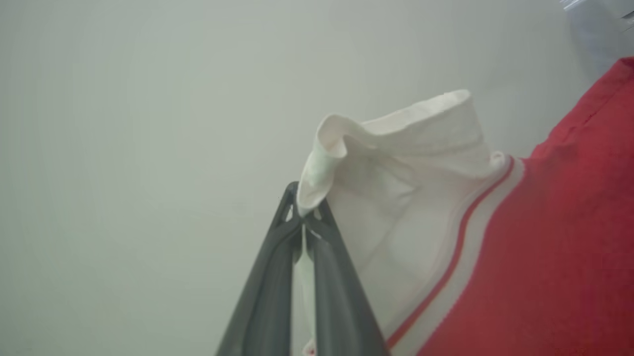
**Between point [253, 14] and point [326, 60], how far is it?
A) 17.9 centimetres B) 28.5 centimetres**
A

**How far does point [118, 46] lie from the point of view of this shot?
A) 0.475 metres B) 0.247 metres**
A

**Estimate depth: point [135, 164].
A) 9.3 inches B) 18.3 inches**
B

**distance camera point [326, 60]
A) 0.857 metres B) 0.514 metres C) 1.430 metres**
B

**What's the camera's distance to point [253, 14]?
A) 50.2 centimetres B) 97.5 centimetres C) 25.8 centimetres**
A

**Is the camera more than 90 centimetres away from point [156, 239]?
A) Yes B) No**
B

